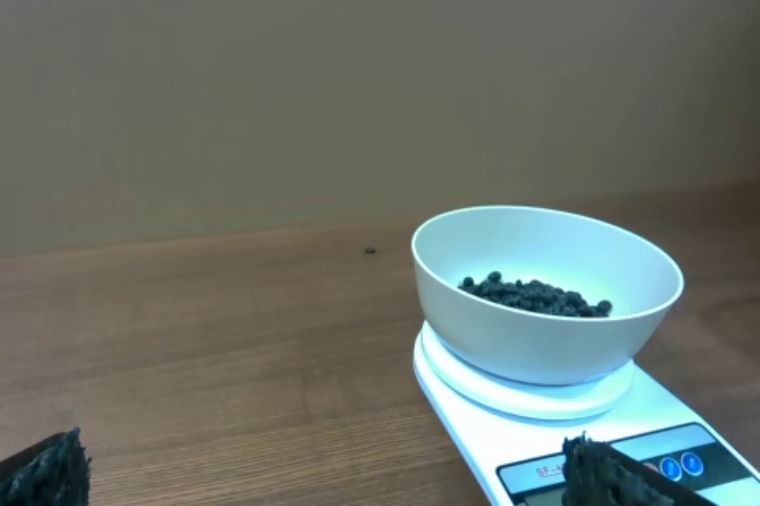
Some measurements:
[request] which of the scale and the white bowl does the camera see from farther away
[reply] the white bowl
[request] For a two-finger grasp, how wide is the white bowl? Measure in m.
[reply] 0.135 metres
